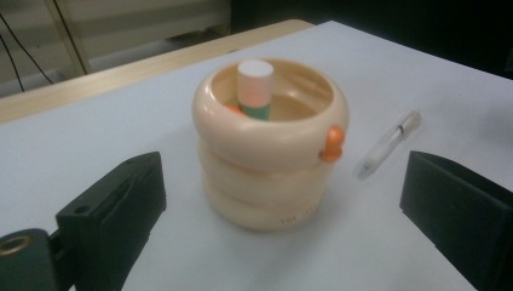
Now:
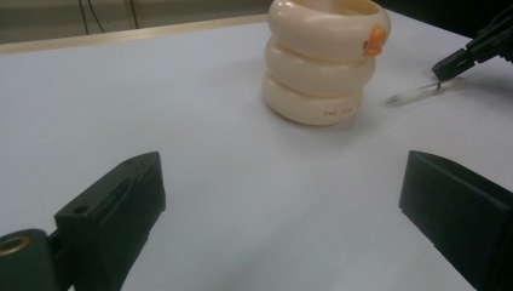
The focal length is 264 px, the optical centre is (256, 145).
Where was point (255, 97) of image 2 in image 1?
[198, 189]
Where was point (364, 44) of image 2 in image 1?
[320, 153]
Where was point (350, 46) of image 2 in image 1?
[302, 159]
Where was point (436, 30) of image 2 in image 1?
[391, 46]
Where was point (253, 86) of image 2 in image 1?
[195, 171]
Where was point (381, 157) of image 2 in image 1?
[357, 264]
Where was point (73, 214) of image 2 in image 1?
on the gripper
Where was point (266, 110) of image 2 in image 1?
[212, 211]
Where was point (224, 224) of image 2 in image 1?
out of view
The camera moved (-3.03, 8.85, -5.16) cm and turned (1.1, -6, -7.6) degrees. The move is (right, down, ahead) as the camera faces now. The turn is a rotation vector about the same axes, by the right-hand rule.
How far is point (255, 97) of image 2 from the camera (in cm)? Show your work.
Same point in image 1: (198, 189)
Lens distortion: small
Without the rotation = (198, 189) rotated by (-1.1, 6, 7.6) degrees = (221, 187)
Disparity in y = 187 - 97 = 90 px
Pixels from centre = 187 - 145 = 42 px
Depth = (focal length * move down - pixels from centre * move ahead) / disparity = (264 * 8.85 - 42 * (-5.16)) / 90 = (2336.4 - (-216.72)) / 90 = 2553.12 / 90 = 28.4 cm
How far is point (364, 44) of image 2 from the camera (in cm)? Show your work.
Same point in image 1: (320, 153)
Lens distortion: small
Without the rotation = (320, 153) rotated by (-1.1, 6, 7.6) degrees = (348, 169)
Disparity in y = 169 - 44 = 125 px
Pixels from centre = 169 - 145 = 24 px
Depth = (focal length * move down - pixels from centre * move ahead) / disparity = (264 * 8.85 - 24 * (-5.16)) / 125 = (2336.4 - (-123.84)) / 125 = 2460.24 / 125 = 19.7 cm
